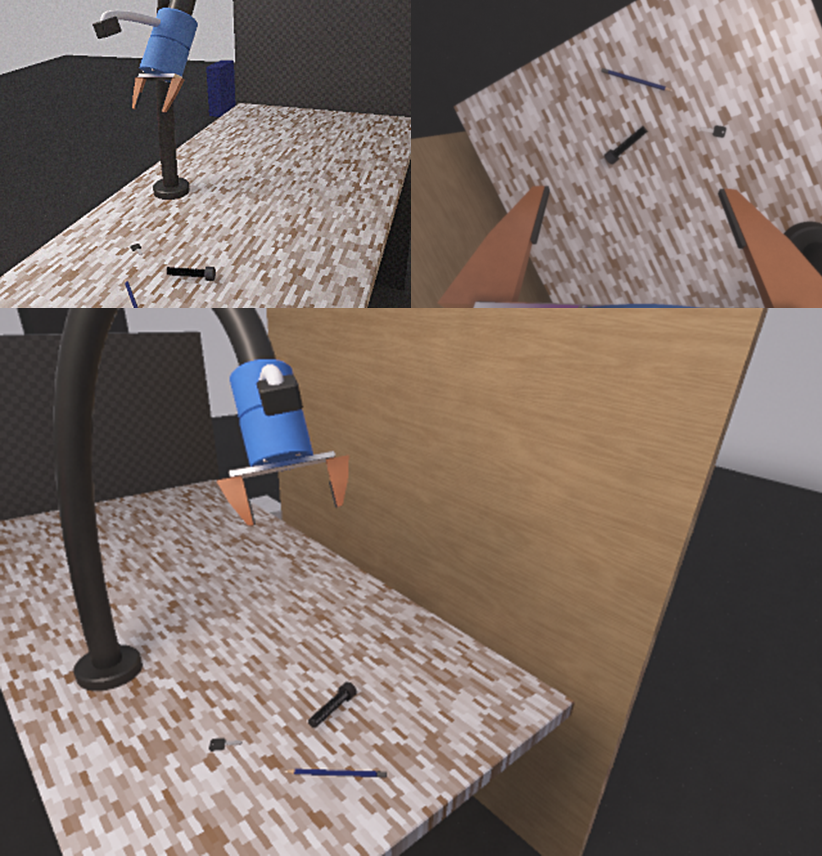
So which is further, the surface at (617, 287) or the key located at (716, 130)? the surface at (617, 287)
How far is the bolt located at (624, 146) to the pencil located at (635, 79)? Measure in inches. 4.5 inches
Give me the range from the camera to the pencil located at (635, 79). Measure in inches. 16.1 inches
How much farther from the camera is the surface at (709, 284) than the surface at (762, 73)? Measure in inches. 3.4 inches
From where this photo was taken, how far away is the bolt located at (624, 146)? Measure in inches. 16.7 inches
the camera and the surface at (585, 185) more than 30 inches apart? Reply YES or NO. NO
